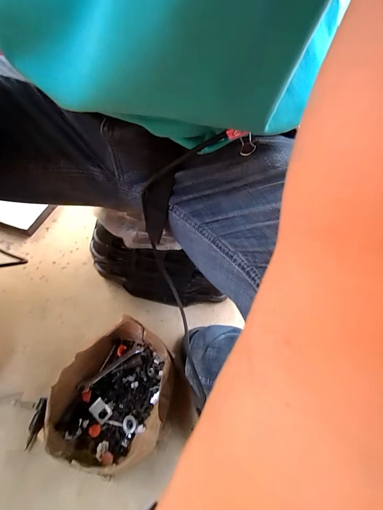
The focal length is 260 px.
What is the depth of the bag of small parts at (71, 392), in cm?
44.3
